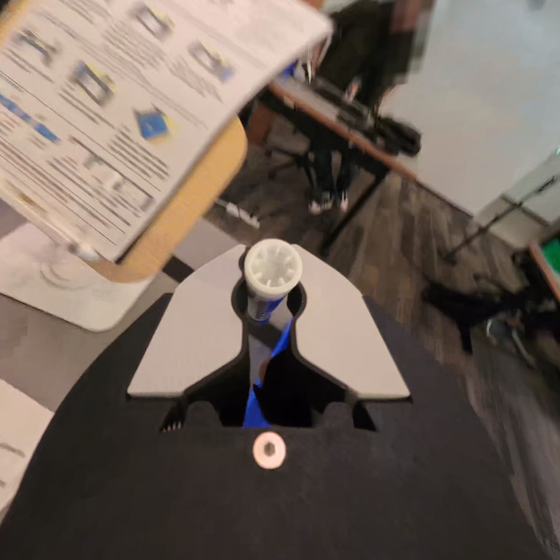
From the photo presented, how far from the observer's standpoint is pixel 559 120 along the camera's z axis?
3.066 m

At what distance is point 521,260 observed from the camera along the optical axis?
2051 millimetres

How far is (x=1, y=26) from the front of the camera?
0.941ft

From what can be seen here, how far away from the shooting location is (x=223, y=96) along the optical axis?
286 millimetres

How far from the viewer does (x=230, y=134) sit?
0.933 feet

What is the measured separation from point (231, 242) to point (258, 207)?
149.8 centimetres

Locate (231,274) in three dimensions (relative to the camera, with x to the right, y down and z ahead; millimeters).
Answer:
(-20, -3, 104)

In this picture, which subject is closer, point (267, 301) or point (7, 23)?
point (267, 301)

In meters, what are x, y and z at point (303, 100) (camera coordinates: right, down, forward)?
(0.115, -0.949, 1.347)

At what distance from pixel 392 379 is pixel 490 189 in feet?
15.829

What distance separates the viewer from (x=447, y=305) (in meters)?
2.182

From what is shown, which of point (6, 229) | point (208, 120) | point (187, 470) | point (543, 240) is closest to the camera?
point (187, 470)

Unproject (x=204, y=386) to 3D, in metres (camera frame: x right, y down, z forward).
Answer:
(-0.019, 0.026, 0.066)

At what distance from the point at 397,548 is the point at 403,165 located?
1597mm

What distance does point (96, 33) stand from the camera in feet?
0.937

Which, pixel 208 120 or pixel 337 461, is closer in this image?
pixel 337 461

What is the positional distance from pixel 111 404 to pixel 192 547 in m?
0.034

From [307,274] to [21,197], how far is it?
360 millimetres

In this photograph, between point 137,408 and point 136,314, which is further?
point 136,314

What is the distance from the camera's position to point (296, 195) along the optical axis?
237.5cm

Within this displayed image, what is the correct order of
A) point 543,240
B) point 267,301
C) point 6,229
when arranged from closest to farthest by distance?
point 267,301 → point 6,229 → point 543,240

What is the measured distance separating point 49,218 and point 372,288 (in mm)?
2008

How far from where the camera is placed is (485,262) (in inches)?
130.81
